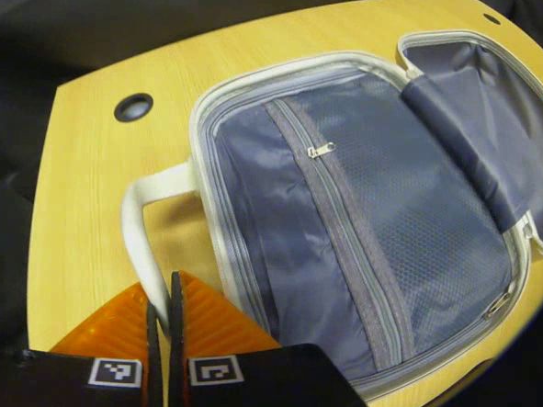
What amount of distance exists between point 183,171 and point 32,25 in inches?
13.90

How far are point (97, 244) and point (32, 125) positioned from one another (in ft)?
1.213

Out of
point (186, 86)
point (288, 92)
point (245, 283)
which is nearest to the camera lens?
point (245, 283)

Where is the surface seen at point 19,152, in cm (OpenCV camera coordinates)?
(-47.3, -9.7, 39.4)

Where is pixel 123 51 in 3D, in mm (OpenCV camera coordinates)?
(-205, -255, 334)

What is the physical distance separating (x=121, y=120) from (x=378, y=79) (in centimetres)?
28.1

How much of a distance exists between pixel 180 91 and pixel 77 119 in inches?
5.63

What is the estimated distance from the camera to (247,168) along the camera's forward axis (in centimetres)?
20.0

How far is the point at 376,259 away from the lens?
17.7 cm

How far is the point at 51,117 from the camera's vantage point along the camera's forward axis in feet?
0.980

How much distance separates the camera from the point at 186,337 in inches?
3.64

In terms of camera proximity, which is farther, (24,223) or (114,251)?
(24,223)

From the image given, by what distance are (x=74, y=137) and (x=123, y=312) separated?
28.2cm

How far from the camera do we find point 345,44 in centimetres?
33.8

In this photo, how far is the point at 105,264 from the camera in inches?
7.91

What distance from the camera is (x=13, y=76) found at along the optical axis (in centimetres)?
27.2

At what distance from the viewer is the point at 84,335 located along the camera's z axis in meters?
0.078

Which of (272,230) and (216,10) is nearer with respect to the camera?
(272,230)

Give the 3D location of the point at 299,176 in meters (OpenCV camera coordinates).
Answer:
(0.019, -0.020, 0.201)

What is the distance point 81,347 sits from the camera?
2.79 inches

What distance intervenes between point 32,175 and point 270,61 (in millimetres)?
532

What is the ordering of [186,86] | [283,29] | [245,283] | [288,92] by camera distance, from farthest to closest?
[283,29] > [186,86] > [288,92] > [245,283]

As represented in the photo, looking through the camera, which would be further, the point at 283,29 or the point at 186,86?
the point at 283,29
